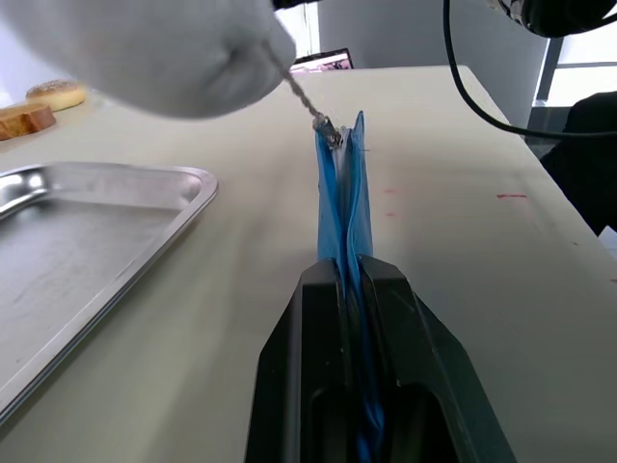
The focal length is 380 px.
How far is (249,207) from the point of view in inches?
11.58

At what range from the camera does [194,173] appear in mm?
289

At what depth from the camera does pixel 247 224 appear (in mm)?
275

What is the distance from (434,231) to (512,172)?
0.370ft

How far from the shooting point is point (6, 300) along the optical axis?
0.220 m

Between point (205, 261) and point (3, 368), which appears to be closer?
point (3, 368)

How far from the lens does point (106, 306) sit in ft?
0.574

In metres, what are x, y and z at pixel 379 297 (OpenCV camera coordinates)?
(0.013, 0.012, 0.071)

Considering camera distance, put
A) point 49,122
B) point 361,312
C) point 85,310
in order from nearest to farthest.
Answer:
point 361,312
point 85,310
point 49,122

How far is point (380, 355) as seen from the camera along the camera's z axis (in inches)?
2.48

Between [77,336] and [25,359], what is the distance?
0.045 metres

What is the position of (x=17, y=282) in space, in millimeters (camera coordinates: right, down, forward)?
(-183, 32, 234)

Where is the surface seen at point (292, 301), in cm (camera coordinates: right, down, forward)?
(-0.3, 1.4, 7.4)

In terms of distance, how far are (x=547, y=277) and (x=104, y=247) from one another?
0.904ft

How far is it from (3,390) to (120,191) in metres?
0.198

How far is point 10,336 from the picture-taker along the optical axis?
0.636 feet

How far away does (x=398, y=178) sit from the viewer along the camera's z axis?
12.35 inches

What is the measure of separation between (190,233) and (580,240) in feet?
0.831

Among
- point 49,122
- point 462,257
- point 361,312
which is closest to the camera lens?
point 361,312

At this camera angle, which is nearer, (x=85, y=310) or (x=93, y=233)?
(x=85, y=310)

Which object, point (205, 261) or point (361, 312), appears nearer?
point (361, 312)

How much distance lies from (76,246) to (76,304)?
2.68 inches

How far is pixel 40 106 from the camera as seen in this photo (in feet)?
1.951
